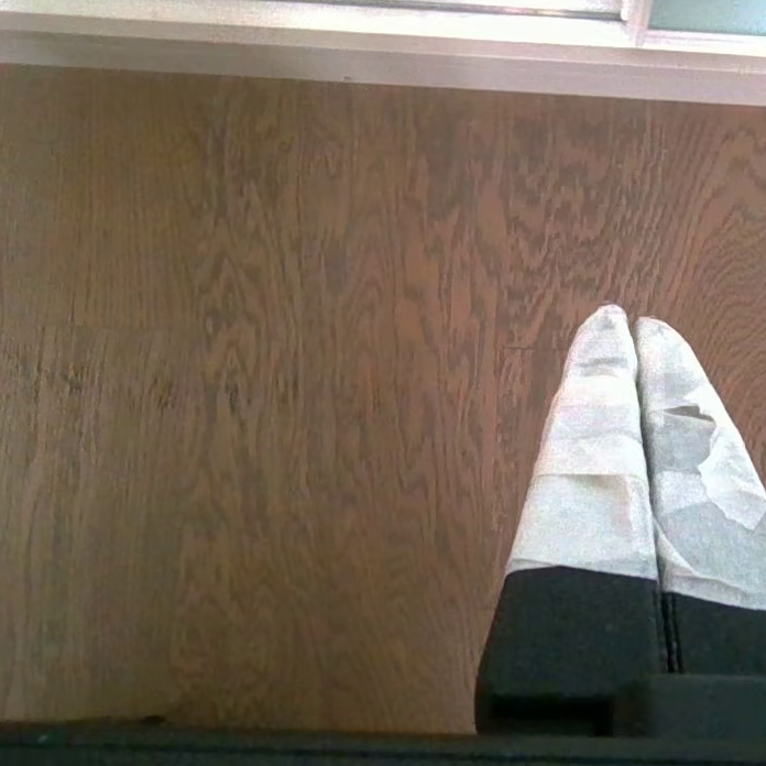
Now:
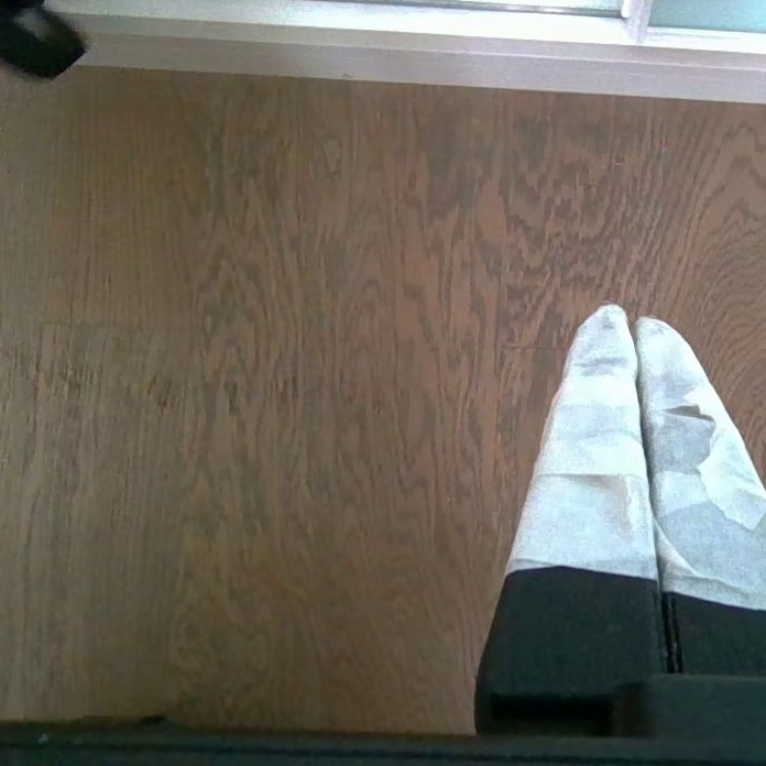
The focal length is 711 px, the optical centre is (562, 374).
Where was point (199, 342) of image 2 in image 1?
[200, 344]
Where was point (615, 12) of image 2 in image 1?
[614, 15]
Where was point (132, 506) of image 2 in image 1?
[133, 507]
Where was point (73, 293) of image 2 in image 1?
[74, 295]
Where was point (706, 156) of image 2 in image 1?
[705, 158]
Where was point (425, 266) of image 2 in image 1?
[425, 268]
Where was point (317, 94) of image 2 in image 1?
[318, 96]
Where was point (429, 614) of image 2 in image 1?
[429, 615]
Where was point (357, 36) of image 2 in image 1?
[357, 39]
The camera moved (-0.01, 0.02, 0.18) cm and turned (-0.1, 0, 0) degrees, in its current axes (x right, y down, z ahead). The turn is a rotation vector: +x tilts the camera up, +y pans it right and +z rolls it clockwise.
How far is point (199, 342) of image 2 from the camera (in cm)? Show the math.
Same point in image 1: (200, 344)
Lens distortion: small
With the camera's turn undone = (200, 344) rotated by (0.1, 0, 0) degrees = (200, 343)
Parallax in x = 200 - 199 = 1 px, too small to triangulate
Depth by eye: about 57.8 cm
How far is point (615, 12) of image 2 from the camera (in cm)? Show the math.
Same point in image 1: (614, 15)
Lens distortion: small
With the camera's turn undone = (614, 15) rotated by (0.1, 0, 0) degrees = (614, 13)
Parallax in x = 614 - 615 = -1 px, too small to triangulate
Depth by eye: about 52.1 cm
